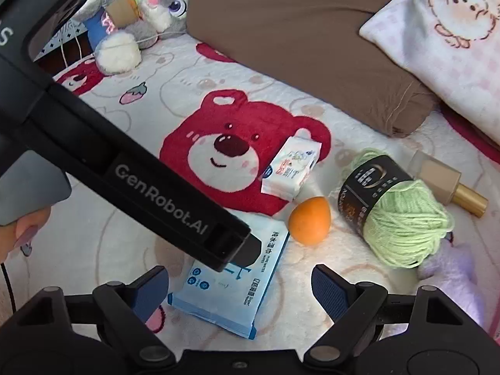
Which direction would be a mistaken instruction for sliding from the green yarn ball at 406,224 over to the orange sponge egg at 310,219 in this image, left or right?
right

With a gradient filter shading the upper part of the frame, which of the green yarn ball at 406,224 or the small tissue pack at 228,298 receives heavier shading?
the green yarn ball

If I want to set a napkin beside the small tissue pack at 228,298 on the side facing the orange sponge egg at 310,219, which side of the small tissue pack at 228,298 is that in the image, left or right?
right

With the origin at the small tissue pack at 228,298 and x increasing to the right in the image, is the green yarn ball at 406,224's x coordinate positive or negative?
positive

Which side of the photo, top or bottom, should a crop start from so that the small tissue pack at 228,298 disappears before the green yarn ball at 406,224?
bottom

